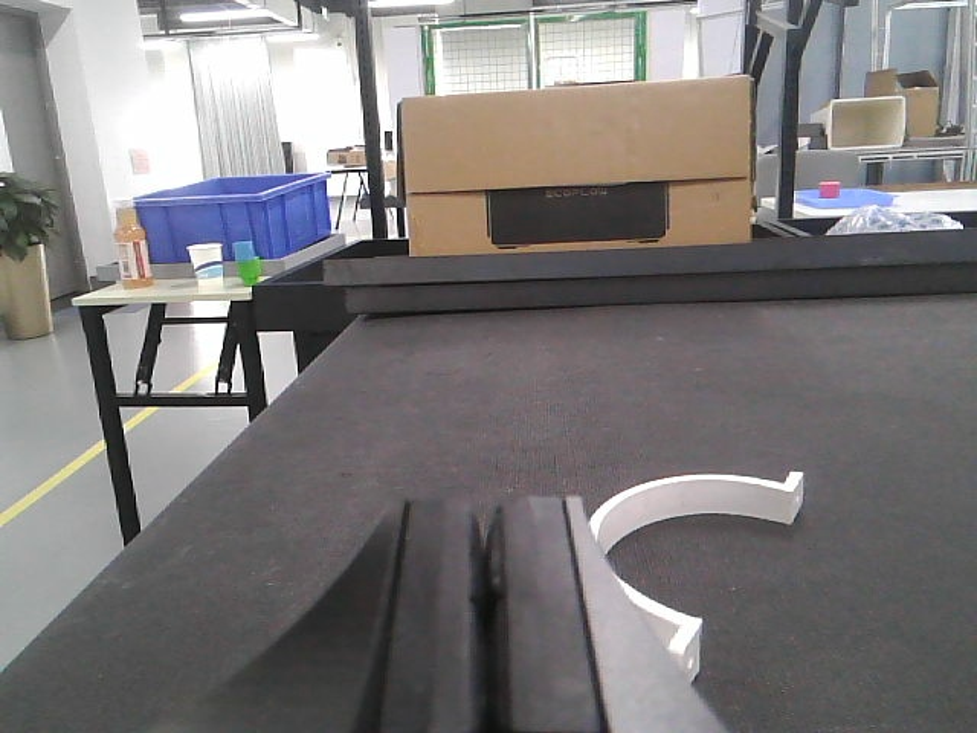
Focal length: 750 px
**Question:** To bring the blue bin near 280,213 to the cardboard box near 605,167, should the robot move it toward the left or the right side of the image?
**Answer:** right

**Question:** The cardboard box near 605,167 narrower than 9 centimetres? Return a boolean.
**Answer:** false

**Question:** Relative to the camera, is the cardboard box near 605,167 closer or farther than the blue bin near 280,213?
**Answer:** closer

